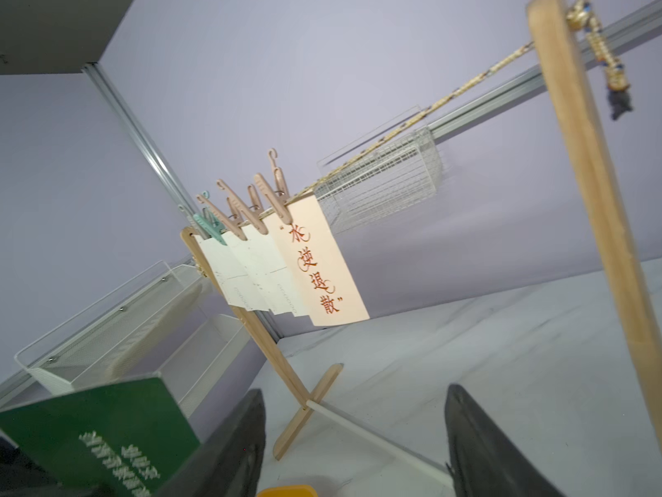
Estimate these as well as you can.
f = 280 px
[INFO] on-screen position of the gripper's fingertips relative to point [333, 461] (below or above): above
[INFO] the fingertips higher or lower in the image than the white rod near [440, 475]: higher
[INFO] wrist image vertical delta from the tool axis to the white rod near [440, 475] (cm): down: 38.2
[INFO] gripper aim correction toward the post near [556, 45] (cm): right: 8.8, then up: 10.5
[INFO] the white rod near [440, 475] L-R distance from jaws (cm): right: 12.9
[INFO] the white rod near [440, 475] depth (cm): 41.0
